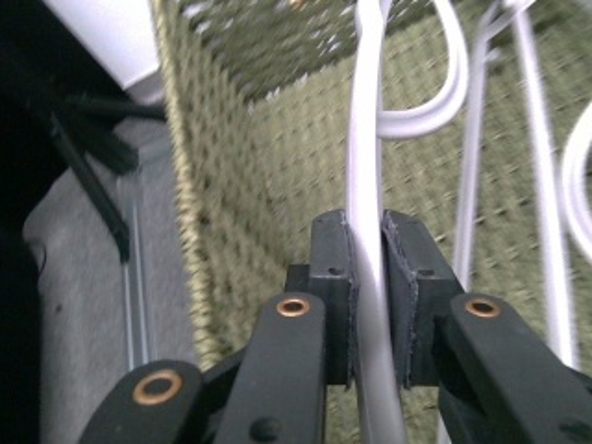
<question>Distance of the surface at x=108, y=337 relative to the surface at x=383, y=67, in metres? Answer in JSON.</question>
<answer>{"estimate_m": 1.077}</answer>
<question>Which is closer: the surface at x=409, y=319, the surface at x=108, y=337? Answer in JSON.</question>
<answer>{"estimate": "surface at x=409, y=319"}</answer>
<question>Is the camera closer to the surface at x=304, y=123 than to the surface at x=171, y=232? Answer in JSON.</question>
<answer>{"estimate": true}</answer>
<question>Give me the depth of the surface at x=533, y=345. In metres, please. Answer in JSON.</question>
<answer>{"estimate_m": 0.059}</answer>
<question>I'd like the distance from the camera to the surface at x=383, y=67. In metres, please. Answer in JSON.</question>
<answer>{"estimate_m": 0.302}</answer>
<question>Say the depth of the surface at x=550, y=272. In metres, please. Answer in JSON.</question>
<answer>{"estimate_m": 0.191}</answer>
